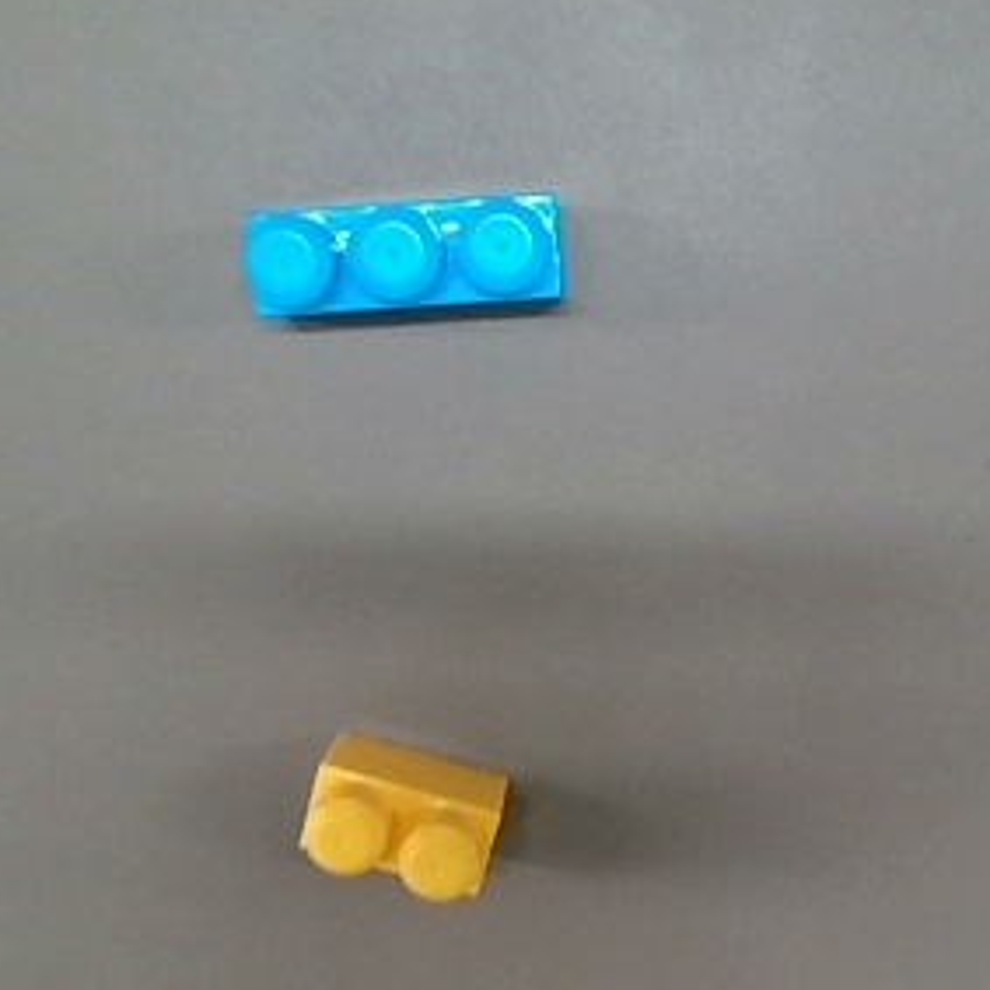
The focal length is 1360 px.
(1) Need depth of the block at (463,250) from the camera. Use mm. Format: JSON
Solution: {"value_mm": 399}
(2) the block at (463,250) how wide
Use mm. Format: JSON
Solution: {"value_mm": 31}
(3) From end to end, how long is the block at (463,250) in mm? Format: JSON
Solution: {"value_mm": 92}
